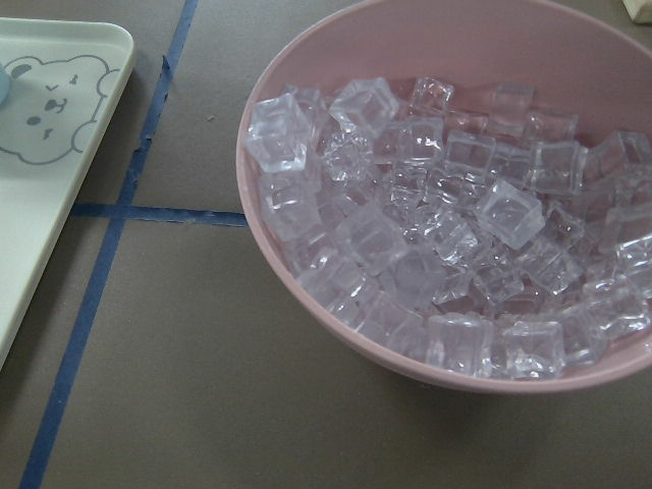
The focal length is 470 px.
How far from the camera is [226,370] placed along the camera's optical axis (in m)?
0.25

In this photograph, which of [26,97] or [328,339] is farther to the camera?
[26,97]

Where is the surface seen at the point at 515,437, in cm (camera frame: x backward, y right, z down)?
(-23.1, 9.3, 9.3)

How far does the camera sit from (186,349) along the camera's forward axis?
10.00 inches

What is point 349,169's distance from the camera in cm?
23.5

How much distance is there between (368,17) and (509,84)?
8.7 cm

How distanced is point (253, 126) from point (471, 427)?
17.6cm

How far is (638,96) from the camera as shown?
0.23 meters

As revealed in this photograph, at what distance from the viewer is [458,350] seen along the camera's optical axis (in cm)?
18.5

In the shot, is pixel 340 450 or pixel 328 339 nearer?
pixel 340 450

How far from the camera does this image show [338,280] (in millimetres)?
194

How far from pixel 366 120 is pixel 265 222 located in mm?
84

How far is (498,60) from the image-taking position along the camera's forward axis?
0.26 meters

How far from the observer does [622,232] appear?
21.7cm

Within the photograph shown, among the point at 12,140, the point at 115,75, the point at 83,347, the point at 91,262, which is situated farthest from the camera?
the point at 115,75

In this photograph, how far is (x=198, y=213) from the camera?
0.29 metres

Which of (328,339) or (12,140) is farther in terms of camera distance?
(12,140)

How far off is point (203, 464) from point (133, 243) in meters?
0.13

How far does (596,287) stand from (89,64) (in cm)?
36.4

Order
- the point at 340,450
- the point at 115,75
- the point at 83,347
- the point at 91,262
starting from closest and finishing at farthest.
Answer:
the point at 340,450 < the point at 83,347 < the point at 91,262 < the point at 115,75

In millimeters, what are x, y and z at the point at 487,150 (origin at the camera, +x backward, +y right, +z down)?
(-243, 82, -50)

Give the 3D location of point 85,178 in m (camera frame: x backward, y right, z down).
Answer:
(-0.307, -0.156, -0.044)

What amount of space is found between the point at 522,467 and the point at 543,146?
15.7 cm
